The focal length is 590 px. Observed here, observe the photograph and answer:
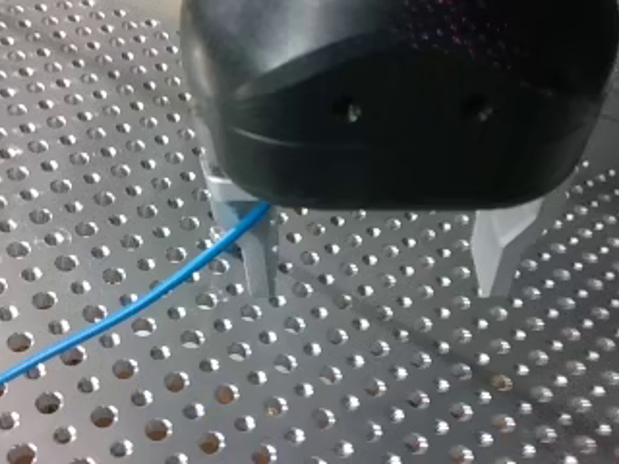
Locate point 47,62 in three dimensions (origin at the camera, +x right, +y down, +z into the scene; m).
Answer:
(-0.142, -0.092, 0.329)

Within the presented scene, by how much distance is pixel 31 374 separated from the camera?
0.725 feet

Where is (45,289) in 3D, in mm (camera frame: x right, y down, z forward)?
(-106, 23, 240)

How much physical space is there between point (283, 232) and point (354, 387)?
0.086 m

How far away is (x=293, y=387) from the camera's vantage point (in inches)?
9.25

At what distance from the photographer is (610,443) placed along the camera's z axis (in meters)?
0.252

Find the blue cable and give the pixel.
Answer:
[111,323]

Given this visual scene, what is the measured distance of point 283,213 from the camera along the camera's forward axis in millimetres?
297

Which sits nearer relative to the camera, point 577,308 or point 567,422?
point 567,422

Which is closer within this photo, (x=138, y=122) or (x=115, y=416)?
(x=115, y=416)

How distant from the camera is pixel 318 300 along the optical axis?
0.869ft

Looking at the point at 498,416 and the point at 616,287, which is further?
the point at 616,287

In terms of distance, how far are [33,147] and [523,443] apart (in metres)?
0.261

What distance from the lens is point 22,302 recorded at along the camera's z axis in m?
0.235

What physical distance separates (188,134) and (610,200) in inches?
10.52

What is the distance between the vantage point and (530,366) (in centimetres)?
26.9

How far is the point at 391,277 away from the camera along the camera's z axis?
28.5 cm

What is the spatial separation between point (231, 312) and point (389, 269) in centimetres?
8.3
